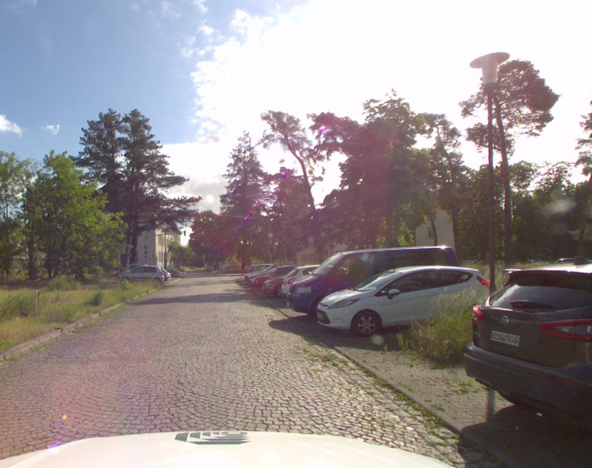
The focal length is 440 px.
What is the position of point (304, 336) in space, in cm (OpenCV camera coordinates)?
(10, 226, 1001)

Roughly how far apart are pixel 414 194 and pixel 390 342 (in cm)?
4019

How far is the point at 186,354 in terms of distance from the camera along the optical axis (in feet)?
23.6

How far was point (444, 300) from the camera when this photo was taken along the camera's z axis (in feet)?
34.5

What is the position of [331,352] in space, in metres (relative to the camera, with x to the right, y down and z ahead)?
(0.56, 2.10, 8.16)

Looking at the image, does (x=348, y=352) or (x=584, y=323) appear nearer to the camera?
(x=584, y=323)

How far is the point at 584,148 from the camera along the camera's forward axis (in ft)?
216

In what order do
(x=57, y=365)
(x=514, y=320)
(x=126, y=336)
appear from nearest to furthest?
1. (x=514, y=320)
2. (x=57, y=365)
3. (x=126, y=336)

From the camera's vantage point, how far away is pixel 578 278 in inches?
171

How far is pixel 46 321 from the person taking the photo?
10.1m

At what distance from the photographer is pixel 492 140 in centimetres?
938

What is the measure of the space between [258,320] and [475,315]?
7873 millimetres

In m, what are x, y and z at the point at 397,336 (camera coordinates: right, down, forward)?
(1.85, 1.99, 9.11)

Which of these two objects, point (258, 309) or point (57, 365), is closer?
point (57, 365)

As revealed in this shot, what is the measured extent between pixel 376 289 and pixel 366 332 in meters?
0.97

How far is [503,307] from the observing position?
4647 mm

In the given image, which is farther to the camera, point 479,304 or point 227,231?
point 227,231

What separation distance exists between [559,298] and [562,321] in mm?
316

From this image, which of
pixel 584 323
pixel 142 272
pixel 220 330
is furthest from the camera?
pixel 142 272

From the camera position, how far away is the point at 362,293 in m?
10.3

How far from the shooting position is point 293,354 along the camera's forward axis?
7794 millimetres

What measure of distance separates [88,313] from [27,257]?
2347 cm

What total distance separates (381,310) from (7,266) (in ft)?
91.4
